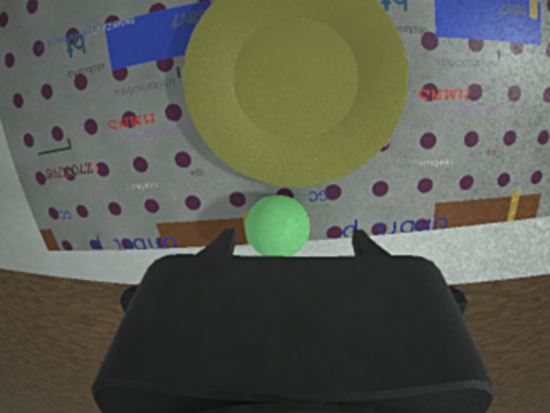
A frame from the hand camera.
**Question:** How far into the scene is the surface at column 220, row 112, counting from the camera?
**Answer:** Approx. 28.1 centimeters.

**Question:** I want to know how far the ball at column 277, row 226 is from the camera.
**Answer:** Approx. 28.1 centimeters.

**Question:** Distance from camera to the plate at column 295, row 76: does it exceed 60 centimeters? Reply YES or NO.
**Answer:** NO.

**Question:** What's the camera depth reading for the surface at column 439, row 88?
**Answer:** Approx. 26.7 centimeters.

